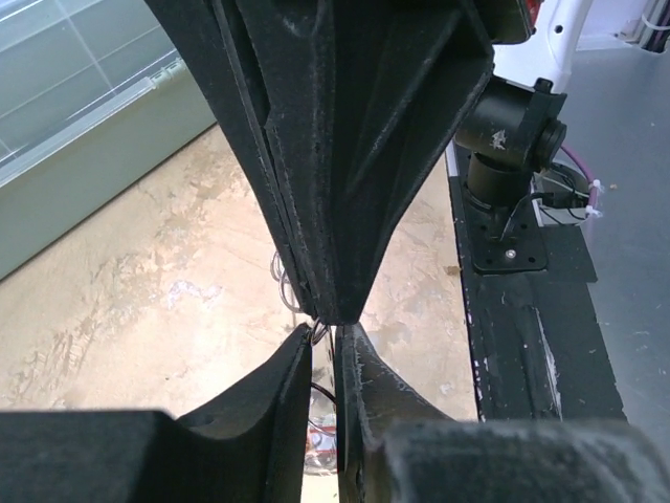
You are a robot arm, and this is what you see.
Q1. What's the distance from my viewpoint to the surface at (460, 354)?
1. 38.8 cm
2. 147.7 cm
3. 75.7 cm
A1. 1

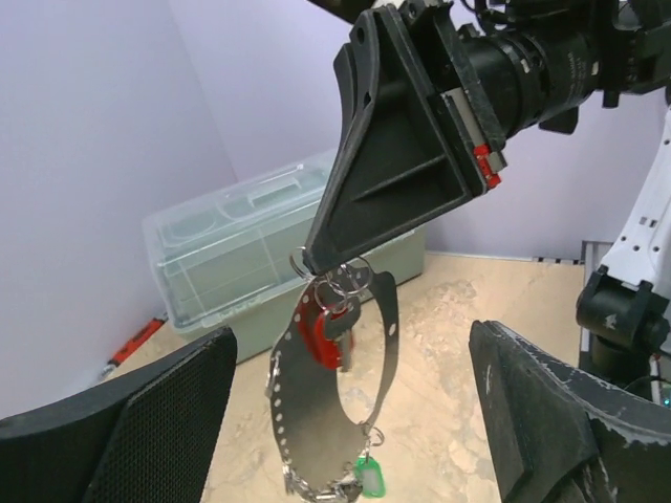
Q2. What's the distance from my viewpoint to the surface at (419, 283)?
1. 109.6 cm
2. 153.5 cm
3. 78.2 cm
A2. 3

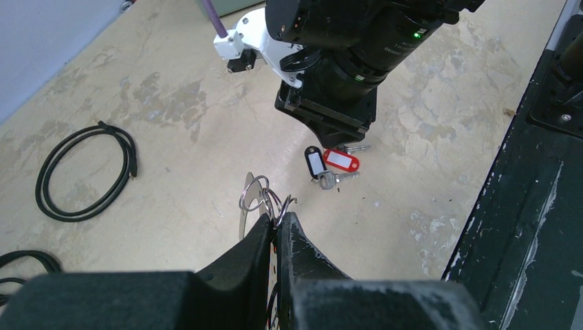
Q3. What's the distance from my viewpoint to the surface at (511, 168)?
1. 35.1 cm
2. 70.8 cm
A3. 1

